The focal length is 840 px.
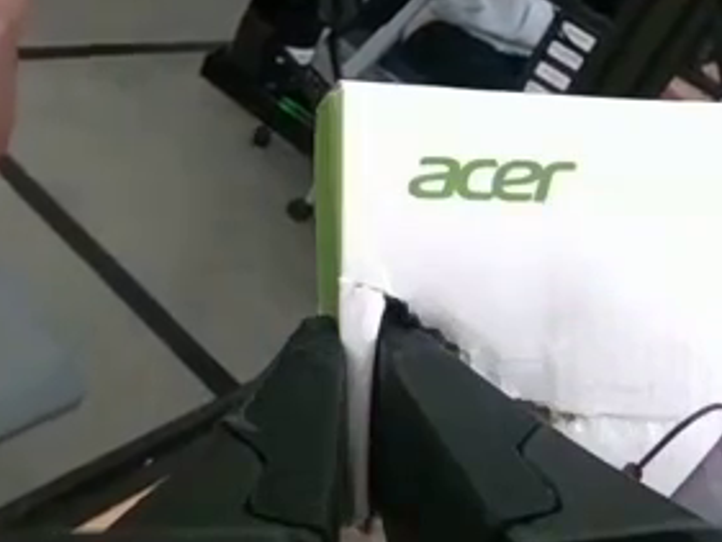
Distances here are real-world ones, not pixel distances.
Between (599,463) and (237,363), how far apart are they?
5.213 ft

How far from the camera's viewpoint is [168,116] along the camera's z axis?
2.309m

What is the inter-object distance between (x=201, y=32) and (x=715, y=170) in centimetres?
298.4

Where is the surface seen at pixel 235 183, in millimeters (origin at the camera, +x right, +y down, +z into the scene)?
(-332, -229, 2166)

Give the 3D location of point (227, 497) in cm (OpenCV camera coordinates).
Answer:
(-1.0, 1.7, 6.3)

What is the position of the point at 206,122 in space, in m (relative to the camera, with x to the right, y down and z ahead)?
(-0.449, -0.432, 2.381)

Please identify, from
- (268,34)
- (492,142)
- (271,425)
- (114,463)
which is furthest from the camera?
(268,34)

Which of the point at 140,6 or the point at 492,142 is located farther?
the point at 140,6

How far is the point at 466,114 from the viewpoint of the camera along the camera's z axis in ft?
0.323

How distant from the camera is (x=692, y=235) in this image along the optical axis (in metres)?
0.104

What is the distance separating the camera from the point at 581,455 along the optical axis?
71 mm

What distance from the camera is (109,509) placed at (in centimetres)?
29.5

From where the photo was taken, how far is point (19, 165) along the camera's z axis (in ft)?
5.958

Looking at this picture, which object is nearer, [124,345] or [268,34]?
[268,34]

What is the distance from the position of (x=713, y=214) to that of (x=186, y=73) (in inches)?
102.94

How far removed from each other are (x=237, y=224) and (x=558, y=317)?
1.955m

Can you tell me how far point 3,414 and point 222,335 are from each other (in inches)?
48.97

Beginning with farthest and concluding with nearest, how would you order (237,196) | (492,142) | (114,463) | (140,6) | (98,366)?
(140,6) > (237,196) > (98,366) > (114,463) > (492,142)

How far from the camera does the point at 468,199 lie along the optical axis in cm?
9.8

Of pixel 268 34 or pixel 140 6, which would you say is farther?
pixel 140 6

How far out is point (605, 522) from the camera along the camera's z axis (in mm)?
61

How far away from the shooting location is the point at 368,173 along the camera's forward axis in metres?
0.096

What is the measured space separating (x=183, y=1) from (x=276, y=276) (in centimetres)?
163.9
